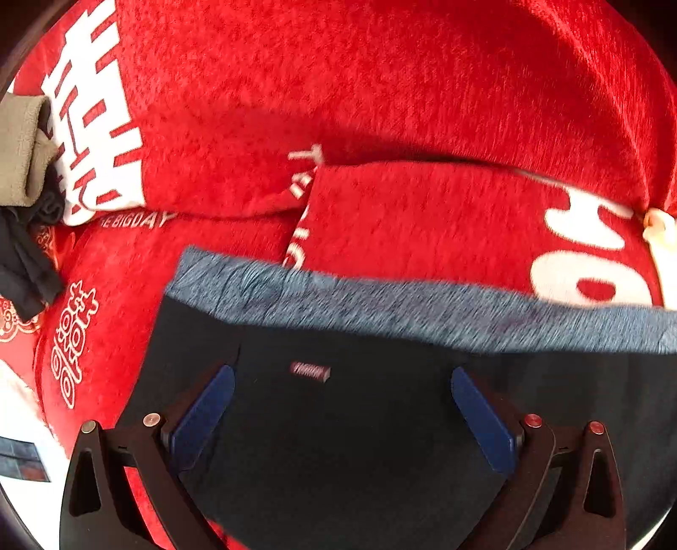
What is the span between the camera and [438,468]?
0.11 metres

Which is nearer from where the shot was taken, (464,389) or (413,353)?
(464,389)

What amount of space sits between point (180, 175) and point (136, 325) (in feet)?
0.51

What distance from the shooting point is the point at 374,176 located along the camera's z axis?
0.19 meters

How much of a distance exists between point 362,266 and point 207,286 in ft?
0.39

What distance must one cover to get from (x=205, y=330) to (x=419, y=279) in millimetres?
153

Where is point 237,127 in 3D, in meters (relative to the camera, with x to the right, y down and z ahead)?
(-0.082, -0.128, 0.168)

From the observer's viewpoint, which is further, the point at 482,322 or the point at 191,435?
the point at 482,322

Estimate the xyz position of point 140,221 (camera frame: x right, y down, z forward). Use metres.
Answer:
(-0.275, -0.090, 0.275)

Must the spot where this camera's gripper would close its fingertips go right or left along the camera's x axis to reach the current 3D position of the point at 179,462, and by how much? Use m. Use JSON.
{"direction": "left", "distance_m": 0.049}

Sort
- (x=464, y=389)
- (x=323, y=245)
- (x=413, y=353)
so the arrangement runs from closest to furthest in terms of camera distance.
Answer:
1. (x=464, y=389)
2. (x=413, y=353)
3. (x=323, y=245)

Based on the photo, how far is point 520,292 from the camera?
140mm

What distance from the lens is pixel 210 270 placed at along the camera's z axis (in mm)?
187

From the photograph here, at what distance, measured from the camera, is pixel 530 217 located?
0.15 meters

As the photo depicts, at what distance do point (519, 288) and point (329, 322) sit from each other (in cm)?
12.6

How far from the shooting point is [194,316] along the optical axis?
175 millimetres

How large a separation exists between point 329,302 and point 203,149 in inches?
7.05

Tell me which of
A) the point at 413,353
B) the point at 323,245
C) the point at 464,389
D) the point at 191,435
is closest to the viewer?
the point at 191,435

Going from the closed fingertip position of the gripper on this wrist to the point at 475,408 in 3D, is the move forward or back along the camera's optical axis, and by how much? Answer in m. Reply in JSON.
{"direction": "back", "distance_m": 0.043}

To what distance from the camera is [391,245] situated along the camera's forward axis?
0.580 ft

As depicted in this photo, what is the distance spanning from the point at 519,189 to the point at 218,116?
0.24m

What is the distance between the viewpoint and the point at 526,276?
0.14 metres

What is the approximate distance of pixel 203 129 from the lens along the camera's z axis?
0.558 feet

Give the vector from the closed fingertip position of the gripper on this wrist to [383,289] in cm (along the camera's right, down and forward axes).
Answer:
(2.7, -3.4, 2.3)

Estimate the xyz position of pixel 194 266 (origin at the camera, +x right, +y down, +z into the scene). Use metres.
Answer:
(-0.120, -0.017, 0.191)

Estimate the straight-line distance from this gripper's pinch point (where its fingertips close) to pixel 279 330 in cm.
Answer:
4.7

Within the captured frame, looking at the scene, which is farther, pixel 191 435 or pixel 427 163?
pixel 427 163
